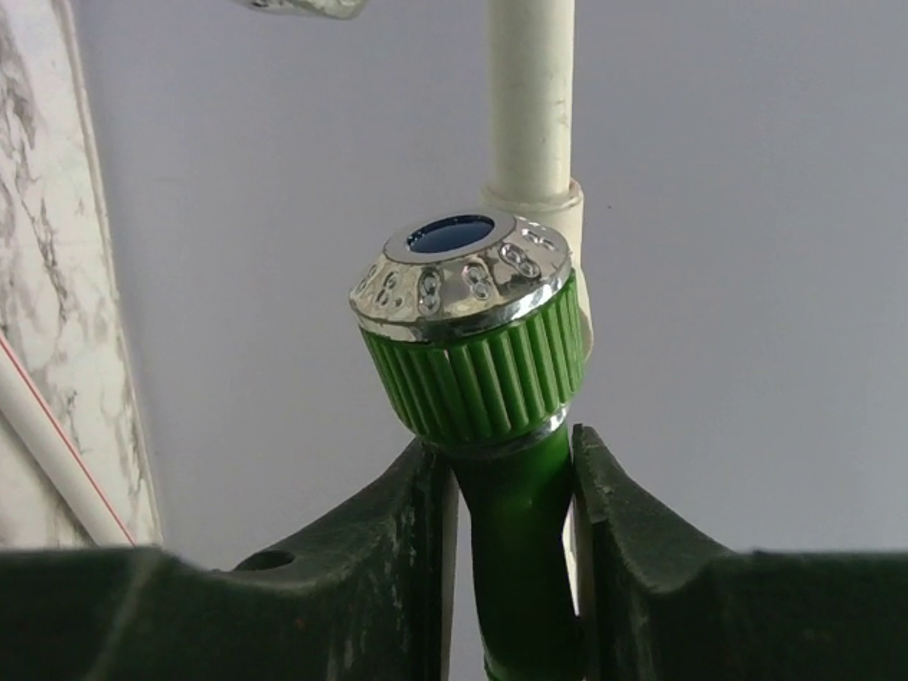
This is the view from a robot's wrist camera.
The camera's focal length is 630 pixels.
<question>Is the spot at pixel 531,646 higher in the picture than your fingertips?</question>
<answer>no</answer>
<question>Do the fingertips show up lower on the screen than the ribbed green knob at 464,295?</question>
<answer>yes</answer>
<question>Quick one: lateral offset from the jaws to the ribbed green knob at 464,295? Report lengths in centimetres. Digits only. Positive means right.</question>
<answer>-0.6</answer>
